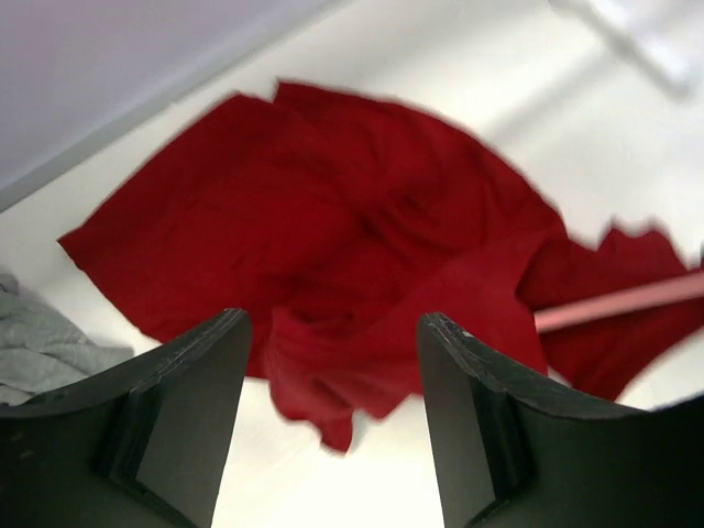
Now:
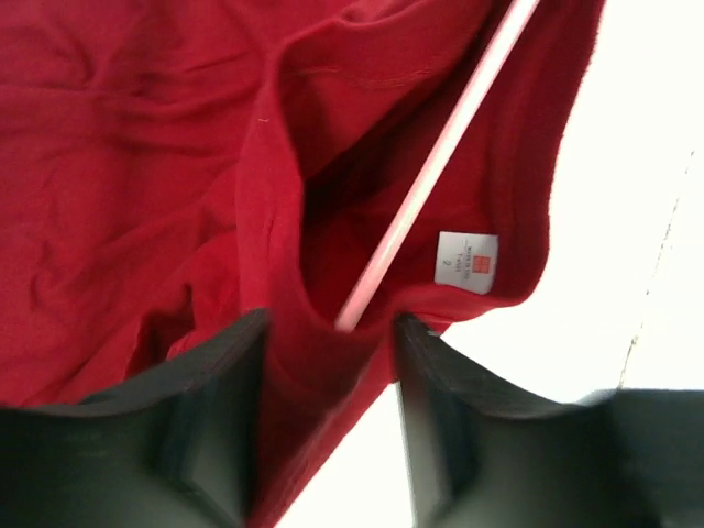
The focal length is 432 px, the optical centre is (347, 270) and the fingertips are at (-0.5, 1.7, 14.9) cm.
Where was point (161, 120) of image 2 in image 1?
[398, 228]
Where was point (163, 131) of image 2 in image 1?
[394, 235]
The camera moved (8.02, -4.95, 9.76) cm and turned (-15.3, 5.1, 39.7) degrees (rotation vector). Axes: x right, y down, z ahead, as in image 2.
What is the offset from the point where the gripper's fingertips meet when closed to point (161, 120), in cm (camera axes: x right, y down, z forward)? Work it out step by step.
Match in image 1: (398, 228)
Lens distortion: small
Without the rotation = (398, 228) rotated by (15.3, -5.1, -39.7) degrees = (283, 103)
Shift in x = 283 - 161 = 122 px
Pixels from centre = 283 - 347 = -64 px
Depth = (focal length * move right - pixels from centre * move ahead) / shift = (432 * 8.02 - (-64) * 9.76) / 122 = (3464.64 - (-624.64)) / 122 = 4089.28 / 122 = 33.5 cm
Right of the camera: about -14.6 cm
Down from the camera: about -11.8 cm
Offset = (right, down, depth) - fingertips = (-14.6, -11.8, 33.5) - (-0.5, 1.7, 14.9) = (-14.1, -13.5, 18.6) cm
Between the fingers? no
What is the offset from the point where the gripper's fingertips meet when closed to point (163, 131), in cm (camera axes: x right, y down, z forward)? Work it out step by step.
Match in image 1: (394, 235)
Lens distortion: small
Without the rotation = (394, 235) rotated by (15.3, -5.1, -39.7) degrees = (285, 112)
Shift in x = 285 - 163 = 122 px
Pixels from centre = 285 - 347 = -62 px
Depth = (focal length * move right - pixels from centre * move ahead) / shift = (432 * 8.02 - (-62) * 9.76) / 122 = (3464.64 - (-605.12)) / 122 = 4069.76 / 122 = 33.4 cm
Right of the camera: about -14.4 cm
Down from the camera: about -10.9 cm
Offset = (right, down, depth) - fingertips = (-14.4, -10.9, 33.4) - (-0.5, 1.7, 14.9) = (-13.9, -12.6, 18.5) cm
Between the fingers? no
